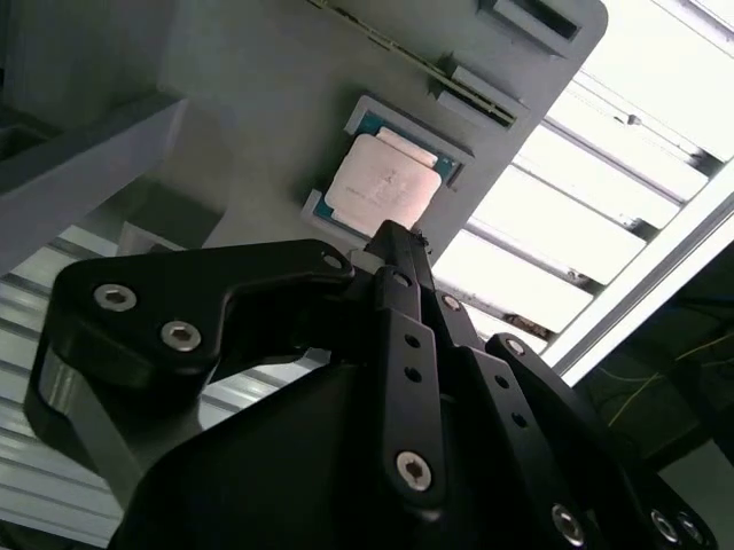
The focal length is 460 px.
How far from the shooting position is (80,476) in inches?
14.69

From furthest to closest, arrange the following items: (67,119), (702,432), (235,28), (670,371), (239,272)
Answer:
(702,432) > (670,371) > (67,119) > (235,28) > (239,272)

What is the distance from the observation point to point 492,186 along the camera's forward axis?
217mm

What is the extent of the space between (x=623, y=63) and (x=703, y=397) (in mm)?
1387

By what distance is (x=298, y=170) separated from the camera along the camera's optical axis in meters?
0.217

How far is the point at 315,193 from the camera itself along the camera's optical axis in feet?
0.689

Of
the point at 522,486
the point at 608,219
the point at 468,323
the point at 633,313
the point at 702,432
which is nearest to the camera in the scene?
the point at 522,486

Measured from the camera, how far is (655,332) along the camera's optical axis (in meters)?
1.239

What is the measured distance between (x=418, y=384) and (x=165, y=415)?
0.137 ft

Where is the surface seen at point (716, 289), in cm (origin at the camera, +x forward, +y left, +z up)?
(112.2, -87.7, -4.2)

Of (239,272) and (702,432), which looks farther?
(702,432)

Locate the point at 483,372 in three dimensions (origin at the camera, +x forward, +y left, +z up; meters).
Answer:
(0.093, -0.024, -0.021)

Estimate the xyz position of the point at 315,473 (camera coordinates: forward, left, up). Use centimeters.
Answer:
(6.5, 0.7, -2.9)

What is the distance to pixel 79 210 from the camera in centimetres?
15.1

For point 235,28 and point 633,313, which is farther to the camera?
point 633,313

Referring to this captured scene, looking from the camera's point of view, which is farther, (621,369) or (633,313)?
(621,369)

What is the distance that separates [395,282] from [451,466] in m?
0.053

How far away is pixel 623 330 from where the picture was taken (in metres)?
0.266

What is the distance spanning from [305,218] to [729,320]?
1.423 m

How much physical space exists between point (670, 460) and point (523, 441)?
189.3 cm

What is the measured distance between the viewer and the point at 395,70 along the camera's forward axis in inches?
7.56

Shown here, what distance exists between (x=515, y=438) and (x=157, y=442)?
0.057 metres

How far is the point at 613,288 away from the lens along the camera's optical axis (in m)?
0.253
